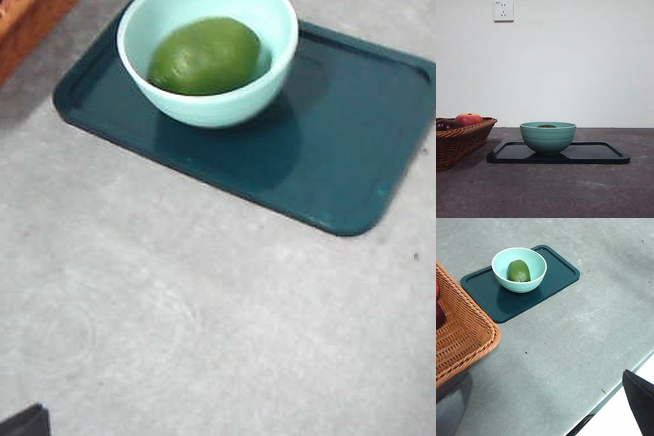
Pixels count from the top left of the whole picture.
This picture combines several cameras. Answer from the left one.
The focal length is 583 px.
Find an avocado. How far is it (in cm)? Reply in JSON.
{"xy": [207, 55], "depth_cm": 38.3}
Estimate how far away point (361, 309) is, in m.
0.364
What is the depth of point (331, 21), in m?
0.473
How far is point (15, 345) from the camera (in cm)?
36.4
